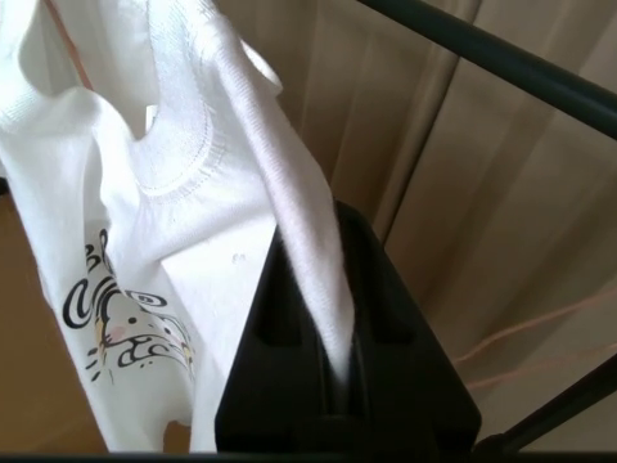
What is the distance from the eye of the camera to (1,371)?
44.59 inches

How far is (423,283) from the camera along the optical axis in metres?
1.060

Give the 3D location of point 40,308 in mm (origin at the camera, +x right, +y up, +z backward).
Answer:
(-851, -243, -1269)

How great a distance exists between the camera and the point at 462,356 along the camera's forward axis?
1090 mm

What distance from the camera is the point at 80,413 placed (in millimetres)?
1097

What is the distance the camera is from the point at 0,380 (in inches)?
43.99

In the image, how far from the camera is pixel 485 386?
1106mm

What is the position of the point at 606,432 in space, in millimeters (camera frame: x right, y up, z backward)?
(613, -415, -876)

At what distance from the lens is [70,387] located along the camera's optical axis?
44.64 inches

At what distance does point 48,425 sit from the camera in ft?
3.502

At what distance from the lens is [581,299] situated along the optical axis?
0.763m
